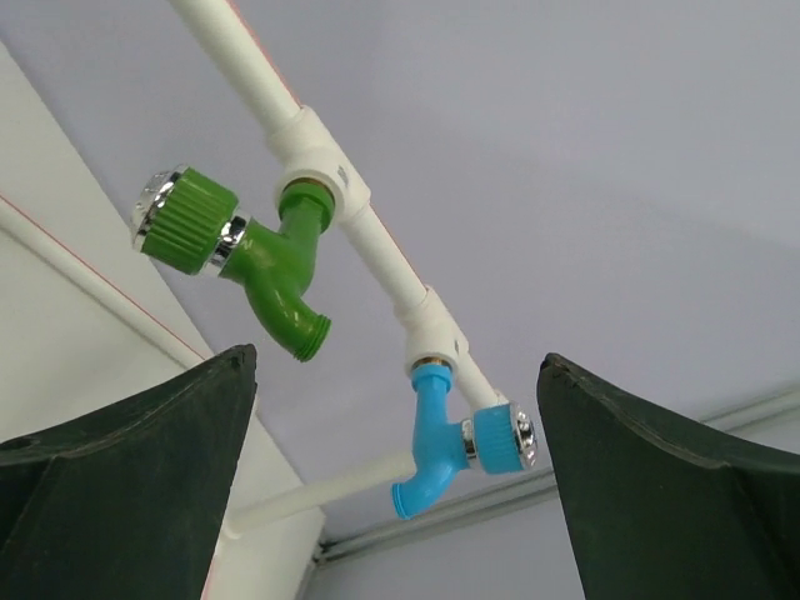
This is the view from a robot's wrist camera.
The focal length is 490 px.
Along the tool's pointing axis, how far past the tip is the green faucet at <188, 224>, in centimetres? 5.2
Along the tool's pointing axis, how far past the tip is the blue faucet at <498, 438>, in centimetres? 3.1
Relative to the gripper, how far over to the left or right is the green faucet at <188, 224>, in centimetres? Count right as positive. -7.5
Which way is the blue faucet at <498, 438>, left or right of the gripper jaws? right
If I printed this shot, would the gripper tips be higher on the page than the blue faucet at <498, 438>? yes
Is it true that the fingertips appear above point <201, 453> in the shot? yes
